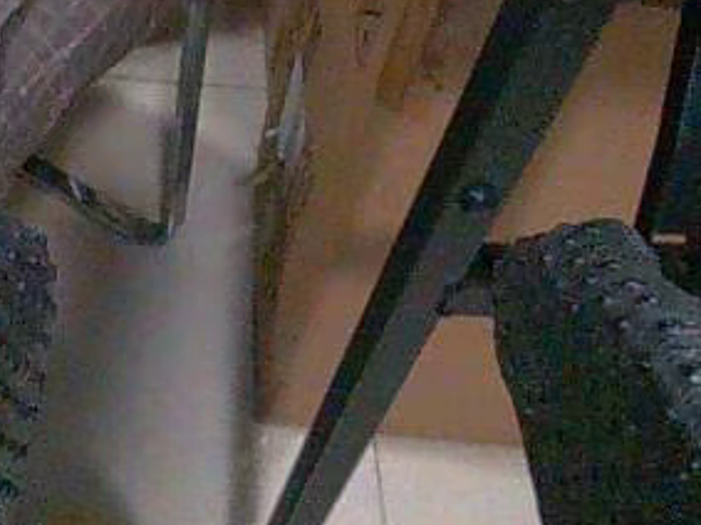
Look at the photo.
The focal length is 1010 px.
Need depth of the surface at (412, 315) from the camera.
0.436 m
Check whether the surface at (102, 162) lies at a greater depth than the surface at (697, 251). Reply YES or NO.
YES
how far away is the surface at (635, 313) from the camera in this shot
0.083 m
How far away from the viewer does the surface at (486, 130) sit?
0.350 m
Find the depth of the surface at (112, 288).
0.942 m
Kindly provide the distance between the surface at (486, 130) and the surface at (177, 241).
0.671 m
